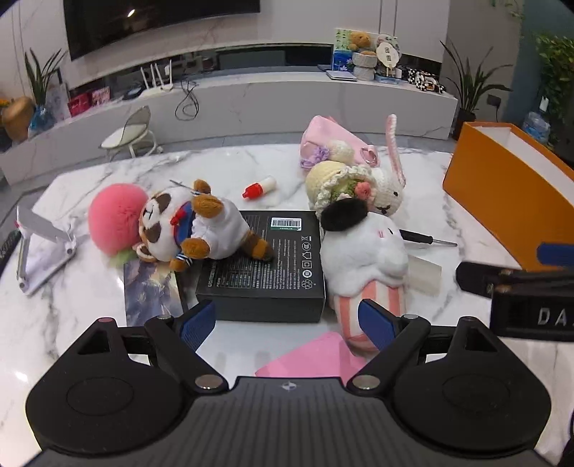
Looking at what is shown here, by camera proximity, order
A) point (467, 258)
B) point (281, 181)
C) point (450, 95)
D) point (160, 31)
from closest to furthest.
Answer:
point (467, 258) < point (281, 181) < point (160, 31) < point (450, 95)

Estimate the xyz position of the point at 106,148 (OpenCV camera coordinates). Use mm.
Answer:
(-889, -446, 1032)

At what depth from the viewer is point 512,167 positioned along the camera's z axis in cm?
22.5

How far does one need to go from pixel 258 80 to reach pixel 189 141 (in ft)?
1.676

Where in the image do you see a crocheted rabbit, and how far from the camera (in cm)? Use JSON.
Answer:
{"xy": [380, 186], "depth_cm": 23.0}

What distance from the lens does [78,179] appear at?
416mm

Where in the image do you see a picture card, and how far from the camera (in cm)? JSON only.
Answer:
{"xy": [150, 290], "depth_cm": 21.2}

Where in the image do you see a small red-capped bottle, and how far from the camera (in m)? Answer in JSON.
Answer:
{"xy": [260, 186], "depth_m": 0.337}

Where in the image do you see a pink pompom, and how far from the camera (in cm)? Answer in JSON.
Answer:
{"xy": [111, 216], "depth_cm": 23.6}

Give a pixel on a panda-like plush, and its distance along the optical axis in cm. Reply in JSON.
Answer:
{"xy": [193, 226], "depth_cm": 17.5}

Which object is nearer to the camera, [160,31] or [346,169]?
[346,169]

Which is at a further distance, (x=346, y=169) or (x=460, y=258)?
(x=460, y=258)

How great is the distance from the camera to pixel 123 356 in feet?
0.206

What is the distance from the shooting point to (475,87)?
1.190m

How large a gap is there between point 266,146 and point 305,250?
0.292m

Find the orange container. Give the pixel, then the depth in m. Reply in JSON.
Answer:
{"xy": [502, 193], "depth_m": 0.251}

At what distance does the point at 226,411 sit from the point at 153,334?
45 mm

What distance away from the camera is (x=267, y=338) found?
8.53 inches

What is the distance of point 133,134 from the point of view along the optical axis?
108.5 centimetres

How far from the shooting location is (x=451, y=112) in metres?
1.299

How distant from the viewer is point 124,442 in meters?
0.036

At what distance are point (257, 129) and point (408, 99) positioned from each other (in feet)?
2.882

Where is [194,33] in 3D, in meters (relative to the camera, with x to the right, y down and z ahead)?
(-0.536, -1.180, 1.128)
